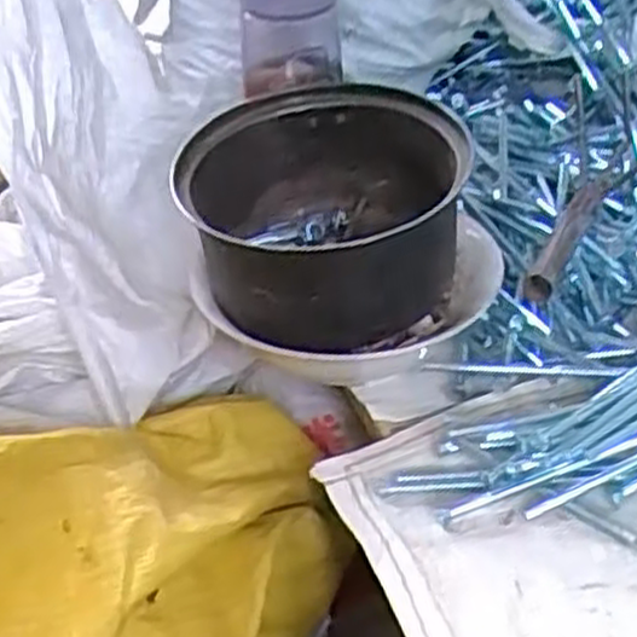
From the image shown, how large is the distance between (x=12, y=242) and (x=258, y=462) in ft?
0.799

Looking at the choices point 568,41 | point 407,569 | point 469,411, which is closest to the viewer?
point 407,569

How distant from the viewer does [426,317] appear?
23.60 inches

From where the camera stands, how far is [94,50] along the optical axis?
662 mm

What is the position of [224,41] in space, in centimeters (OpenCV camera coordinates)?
(-7.9, -23.2, 81.2)

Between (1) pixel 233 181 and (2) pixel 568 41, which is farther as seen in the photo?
(2) pixel 568 41

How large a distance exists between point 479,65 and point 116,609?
76.9 cm

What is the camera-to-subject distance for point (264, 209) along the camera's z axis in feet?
2.278

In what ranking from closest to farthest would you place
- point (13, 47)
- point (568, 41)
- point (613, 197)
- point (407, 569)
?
1. point (407, 569)
2. point (13, 47)
3. point (613, 197)
4. point (568, 41)

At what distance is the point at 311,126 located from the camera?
2.176 ft

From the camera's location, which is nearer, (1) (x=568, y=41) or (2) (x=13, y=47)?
(2) (x=13, y=47)

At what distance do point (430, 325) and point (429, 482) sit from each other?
11.3 centimetres

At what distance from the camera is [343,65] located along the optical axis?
789 mm

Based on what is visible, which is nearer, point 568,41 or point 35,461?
point 35,461

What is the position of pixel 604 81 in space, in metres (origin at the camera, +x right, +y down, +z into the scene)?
(0.281, -0.232, 0.944)

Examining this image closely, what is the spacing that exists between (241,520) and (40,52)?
1.152 feet

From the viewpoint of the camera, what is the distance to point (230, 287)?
1.785 ft

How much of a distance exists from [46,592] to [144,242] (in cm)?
32.2

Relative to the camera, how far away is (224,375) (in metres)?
0.723

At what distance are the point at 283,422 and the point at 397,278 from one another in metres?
0.170

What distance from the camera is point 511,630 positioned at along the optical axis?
0.432 meters

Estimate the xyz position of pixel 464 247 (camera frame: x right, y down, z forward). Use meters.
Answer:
(0.099, -0.048, 0.650)

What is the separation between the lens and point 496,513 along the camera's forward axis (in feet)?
1.657
